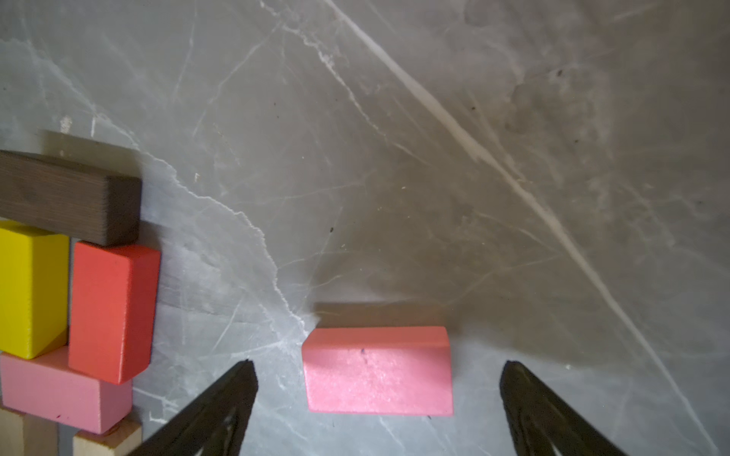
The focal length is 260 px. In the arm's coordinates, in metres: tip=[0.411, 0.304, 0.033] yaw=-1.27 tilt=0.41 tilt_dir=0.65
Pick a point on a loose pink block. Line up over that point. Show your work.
Loose pink block: at (377, 373)
Spot straight below the gripper: (377, 363)
Offset right in the image ≈ 0.000 m
Offset up in the image ≈ -0.004 m
Image right, in the arm's axes = (cos(yaw), sin(yaw)) = (cos(-1.27), sin(-1.27)) = (0.296, -0.955)
Image up, in the arm's axes = (-sin(yaw), cos(yaw)) = (0.955, 0.296)
Move = offset right × image right + offset up × image up = 0.000 × (0.296, -0.955) + (-0.004) × (0.955, 0.296) = (-0.004, -0.001) m
New position = tip + move = (0.411, 0.304) + (-0.004, -0.001) = (0.407, 0.303) m
Length of the move = √((-0.004)² + (-0.001)²) = 0.004 m
Already lined up (within 0.02 m)? 0.004 < 0.02, so yes
